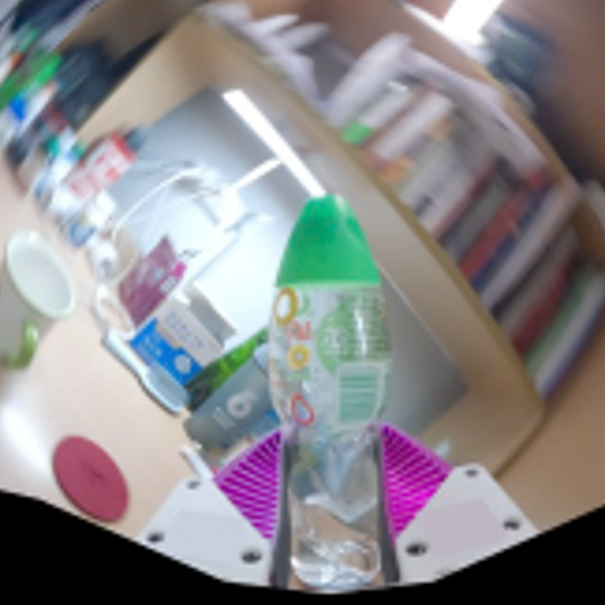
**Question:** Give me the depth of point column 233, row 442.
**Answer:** 0.483 m

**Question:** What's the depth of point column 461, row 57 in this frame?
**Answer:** 0.435 m

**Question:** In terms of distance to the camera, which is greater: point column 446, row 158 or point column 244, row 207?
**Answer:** point column 244, row 207

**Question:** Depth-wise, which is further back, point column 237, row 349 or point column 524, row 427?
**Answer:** point column 237, row 349

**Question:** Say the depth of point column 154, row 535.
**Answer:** 0.066 m

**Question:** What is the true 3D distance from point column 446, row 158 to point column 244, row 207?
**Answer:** 0.488 m

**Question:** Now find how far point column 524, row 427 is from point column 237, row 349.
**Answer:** 0.523 m

